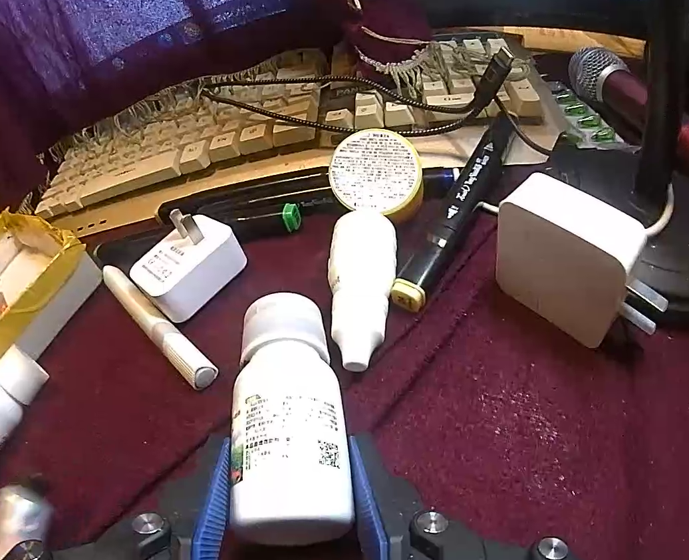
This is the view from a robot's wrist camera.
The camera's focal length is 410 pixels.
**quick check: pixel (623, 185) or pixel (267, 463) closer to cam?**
Pixel (267, 463).

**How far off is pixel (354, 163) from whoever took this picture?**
Approximately 17.3 centimetres.

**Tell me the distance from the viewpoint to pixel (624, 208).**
Approximately 14.6 centimetres.

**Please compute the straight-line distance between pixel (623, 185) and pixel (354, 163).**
Approximately 12.6 centimetres.

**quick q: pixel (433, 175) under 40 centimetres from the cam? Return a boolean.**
True

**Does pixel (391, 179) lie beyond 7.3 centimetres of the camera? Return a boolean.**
True

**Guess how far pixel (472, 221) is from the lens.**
Approximately 17.9 centimetres.

